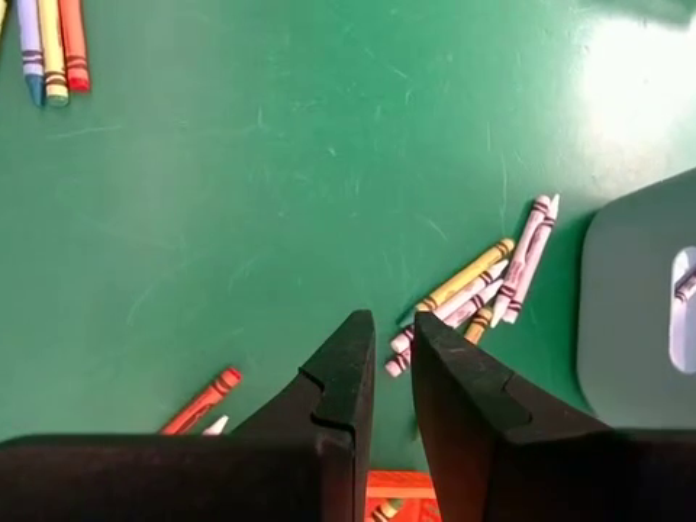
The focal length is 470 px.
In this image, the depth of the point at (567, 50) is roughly 32.5 centimetres.
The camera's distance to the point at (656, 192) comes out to 27.0 centimetres.
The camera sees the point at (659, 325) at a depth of 24.2 centimetres.
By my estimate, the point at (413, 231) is 28.1 centimetres from the camera.
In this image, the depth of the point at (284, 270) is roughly 25.6 centimetres.
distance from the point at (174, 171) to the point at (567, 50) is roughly 27.6 centimetres
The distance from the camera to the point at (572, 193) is 31.9 centimetres.
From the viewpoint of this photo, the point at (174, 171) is 24.2 centimetres away.
